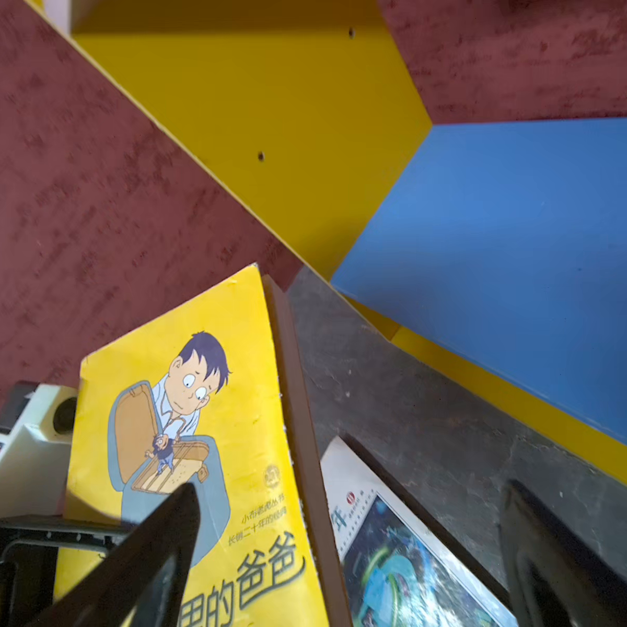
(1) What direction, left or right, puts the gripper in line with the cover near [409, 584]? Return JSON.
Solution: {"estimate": "right"}
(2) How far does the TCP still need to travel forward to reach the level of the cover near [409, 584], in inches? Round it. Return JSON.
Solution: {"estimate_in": 4}
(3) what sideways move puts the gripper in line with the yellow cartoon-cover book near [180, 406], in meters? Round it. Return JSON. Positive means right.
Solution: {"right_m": -0.09}
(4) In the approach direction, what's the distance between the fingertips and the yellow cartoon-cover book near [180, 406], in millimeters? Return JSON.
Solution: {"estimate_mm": 88}
